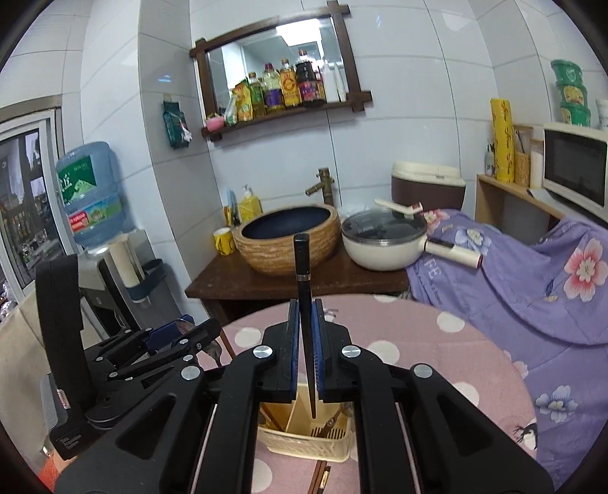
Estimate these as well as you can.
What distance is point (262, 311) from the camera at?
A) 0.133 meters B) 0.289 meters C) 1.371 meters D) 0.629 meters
D)
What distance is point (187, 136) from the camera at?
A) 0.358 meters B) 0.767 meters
B)
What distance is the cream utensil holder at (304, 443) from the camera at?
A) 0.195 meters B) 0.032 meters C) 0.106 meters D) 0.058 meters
A)
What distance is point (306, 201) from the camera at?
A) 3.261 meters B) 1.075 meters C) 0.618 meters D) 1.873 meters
B)
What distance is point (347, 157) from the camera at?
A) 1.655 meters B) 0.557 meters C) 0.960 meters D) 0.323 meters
C)
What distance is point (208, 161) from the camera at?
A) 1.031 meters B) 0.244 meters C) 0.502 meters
A)
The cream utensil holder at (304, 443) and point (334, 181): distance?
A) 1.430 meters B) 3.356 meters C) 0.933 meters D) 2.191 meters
C)
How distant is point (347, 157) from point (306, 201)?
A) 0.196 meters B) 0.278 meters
B)
